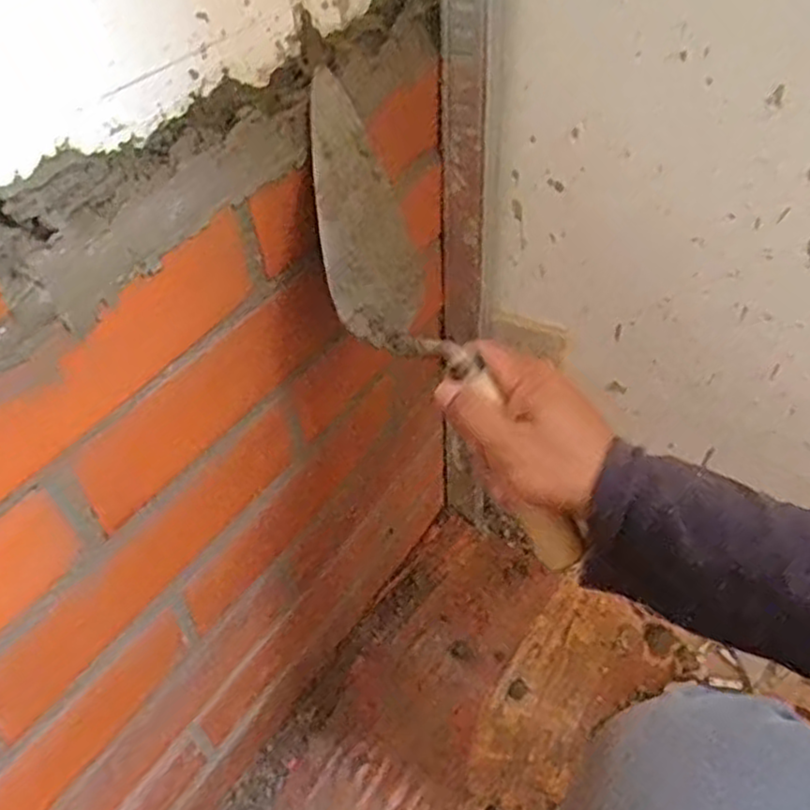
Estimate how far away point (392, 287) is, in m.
0.415
